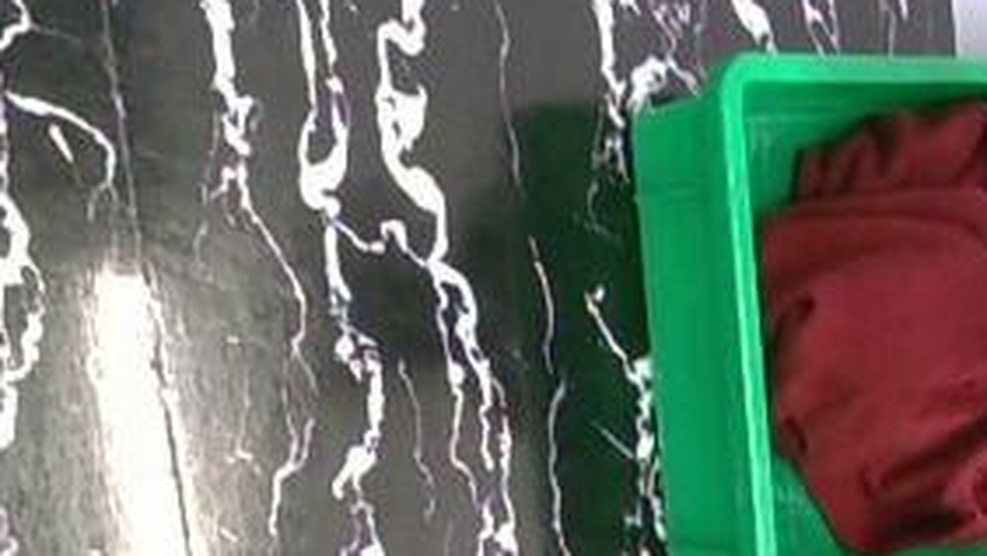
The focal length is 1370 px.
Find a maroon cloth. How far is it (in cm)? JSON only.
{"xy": [943, 368], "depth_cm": 59.7}
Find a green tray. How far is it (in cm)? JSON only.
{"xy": [757, 554], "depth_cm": 54.3}
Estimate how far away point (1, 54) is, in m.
0.408
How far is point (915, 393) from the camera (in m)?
0.602
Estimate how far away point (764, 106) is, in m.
0.592
